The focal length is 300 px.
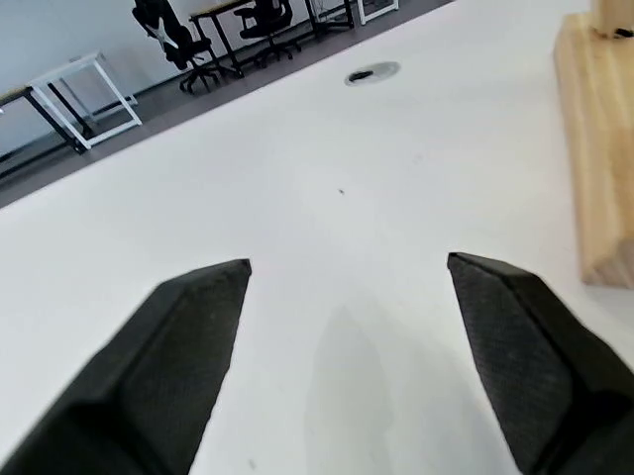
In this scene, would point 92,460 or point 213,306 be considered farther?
point 213,306

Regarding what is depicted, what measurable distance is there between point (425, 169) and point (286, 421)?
182mm

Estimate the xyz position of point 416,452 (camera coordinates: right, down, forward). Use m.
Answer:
(0.028, 0.069, 0.103)

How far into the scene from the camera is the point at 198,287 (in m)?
0.070

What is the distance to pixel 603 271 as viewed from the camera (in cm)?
12.8

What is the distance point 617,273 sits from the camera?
126 mm

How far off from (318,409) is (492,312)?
84 millimetres

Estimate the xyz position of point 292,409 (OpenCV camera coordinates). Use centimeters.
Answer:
(-1.7, 6.6, 12.6)

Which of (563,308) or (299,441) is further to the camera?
(299,441)

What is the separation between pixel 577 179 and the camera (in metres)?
0.164

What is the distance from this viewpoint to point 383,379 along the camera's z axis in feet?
0.404

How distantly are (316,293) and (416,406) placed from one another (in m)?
0.075

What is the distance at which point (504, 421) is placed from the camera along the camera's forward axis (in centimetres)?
6.8

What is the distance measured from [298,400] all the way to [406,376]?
47mm

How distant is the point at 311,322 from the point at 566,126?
21.3cm

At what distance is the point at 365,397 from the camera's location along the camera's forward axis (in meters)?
0.121

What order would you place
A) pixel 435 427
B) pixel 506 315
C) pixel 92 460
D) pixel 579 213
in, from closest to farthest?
pixel 92 460 < pixel 506 315 < pixel 435 427 < pixel 579 213

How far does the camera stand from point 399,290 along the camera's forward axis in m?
0.150

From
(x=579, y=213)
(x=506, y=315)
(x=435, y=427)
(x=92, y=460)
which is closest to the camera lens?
(x=92, y=460)

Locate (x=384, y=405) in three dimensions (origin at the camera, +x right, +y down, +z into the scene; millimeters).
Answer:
(20, 59, 117)

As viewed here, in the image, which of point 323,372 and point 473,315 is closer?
point 473,315

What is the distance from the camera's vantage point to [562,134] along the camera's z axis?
0.660ft

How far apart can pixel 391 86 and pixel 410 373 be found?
329 millimetres
